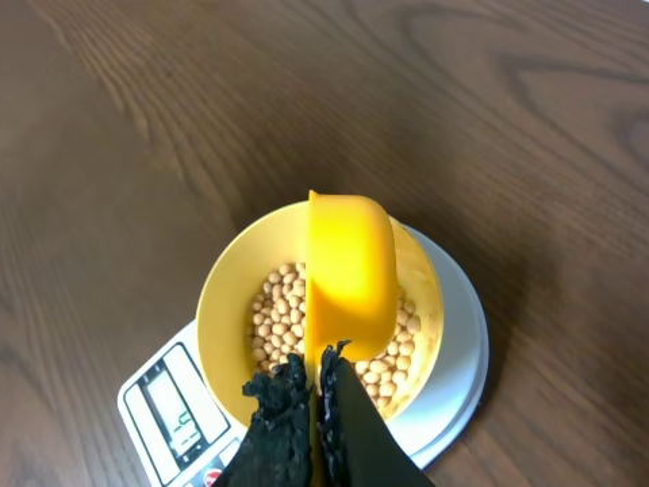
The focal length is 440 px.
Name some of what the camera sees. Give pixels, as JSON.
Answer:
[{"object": "scoop", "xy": [349, 264]}]

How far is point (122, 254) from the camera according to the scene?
356mm

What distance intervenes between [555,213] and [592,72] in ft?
0.40

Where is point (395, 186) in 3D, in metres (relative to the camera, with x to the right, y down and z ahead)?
(0.051, -0.042, 0.323)

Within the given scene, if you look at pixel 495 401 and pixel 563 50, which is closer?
pixel 495 401

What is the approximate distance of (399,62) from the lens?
37.6cm

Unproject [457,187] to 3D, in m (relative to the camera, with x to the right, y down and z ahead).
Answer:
(0.092, -0.039, 0.311)

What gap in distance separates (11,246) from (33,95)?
211 millimetres

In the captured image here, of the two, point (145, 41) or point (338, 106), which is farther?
point (145, 41)

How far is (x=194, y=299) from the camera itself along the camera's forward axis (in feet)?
1.05

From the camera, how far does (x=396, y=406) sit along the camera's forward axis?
0.621 ft

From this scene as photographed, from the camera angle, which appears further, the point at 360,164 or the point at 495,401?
the point at 360,164

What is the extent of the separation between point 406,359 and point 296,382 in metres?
0.14

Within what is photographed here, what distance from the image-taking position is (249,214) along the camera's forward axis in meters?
0.34

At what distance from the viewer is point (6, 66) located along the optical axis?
1.766ft

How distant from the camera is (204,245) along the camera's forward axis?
340mm

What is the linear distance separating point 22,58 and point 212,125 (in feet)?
1.13

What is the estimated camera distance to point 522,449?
233 millimetres
